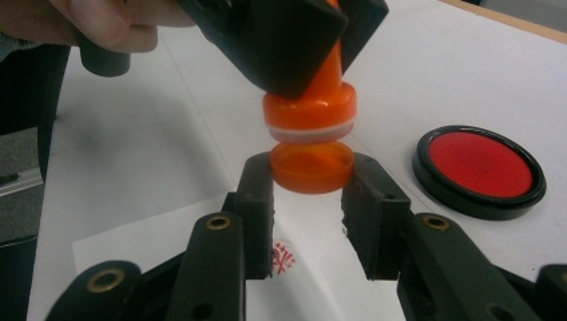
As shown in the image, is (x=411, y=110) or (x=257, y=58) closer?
(x=257, y=58)

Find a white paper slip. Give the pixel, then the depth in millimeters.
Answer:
(166,241), 150 millimeters

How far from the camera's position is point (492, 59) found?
289 millimetres

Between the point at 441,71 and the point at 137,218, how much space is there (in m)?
0.282

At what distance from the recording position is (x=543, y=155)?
0.192 meters

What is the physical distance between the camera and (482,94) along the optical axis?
0.806 feet

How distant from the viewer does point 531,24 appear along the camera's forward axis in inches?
15.58

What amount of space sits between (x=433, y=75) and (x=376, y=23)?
23.2cm

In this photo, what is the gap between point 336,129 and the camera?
0.218 ft

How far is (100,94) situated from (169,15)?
162 mm

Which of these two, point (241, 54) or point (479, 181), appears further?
point (479, 181)

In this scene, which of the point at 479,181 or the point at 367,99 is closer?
the point at 479,181

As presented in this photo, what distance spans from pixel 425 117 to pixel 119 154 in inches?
8.88

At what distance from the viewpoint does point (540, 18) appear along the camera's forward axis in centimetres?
126.4

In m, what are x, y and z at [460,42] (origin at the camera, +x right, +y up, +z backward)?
(0.196, 0.130, -0.318)

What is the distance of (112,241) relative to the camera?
0.492 feet

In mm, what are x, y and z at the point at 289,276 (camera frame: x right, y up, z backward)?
(3, -55, -137)

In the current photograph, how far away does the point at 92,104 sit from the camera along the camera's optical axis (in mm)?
239
